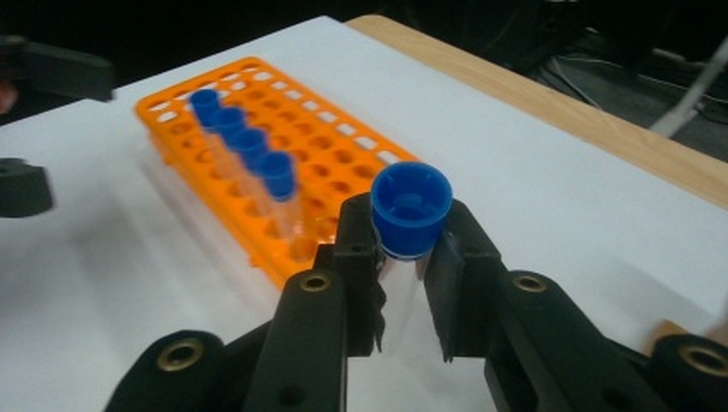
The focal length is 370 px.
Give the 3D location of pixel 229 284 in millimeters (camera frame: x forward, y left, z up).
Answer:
(250, 90, -53)

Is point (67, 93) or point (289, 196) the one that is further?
point (67, 93)

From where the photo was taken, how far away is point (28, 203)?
0.14 m

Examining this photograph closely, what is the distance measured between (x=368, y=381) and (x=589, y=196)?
0.748 feet

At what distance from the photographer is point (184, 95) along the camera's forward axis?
0.33 metres

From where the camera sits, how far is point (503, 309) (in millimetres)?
66

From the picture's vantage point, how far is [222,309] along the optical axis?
0.24m

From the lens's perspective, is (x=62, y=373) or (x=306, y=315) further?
(x=62, y=373)

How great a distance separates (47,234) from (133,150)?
10.1cm

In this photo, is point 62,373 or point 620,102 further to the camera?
point 620,102

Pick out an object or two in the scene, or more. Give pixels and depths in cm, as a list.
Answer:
- blue cap (411, 210): 8.9 cm

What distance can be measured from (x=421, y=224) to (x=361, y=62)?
0.41m

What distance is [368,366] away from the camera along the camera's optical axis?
21.4 centimetres

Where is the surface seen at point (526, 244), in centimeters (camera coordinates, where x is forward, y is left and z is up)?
(26.9, -11.8, -2.8)

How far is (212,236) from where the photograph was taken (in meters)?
0.28

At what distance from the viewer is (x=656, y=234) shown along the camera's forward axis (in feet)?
0.90

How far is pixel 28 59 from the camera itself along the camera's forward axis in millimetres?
202
